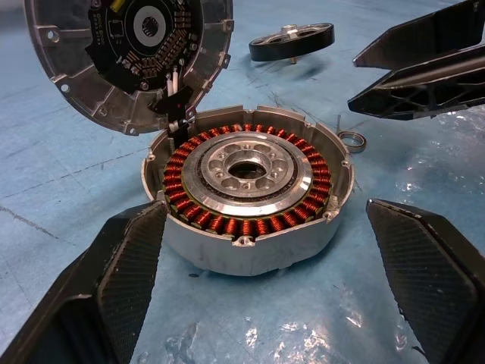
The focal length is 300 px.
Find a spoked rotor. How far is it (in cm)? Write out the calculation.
Location: (292, 42)
Endpoints: (248, 46), (333, 41)
Size in the image = √((333 − 248)² + (46 − 41)²) = 85 px
Actual size ≈ 8.0 cm
Distance = focal length × actual size / size in the image = 300 × 8.0 / 85 = 28.2 cm
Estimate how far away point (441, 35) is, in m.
0.18
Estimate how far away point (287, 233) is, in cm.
11.2
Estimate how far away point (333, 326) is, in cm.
11.4
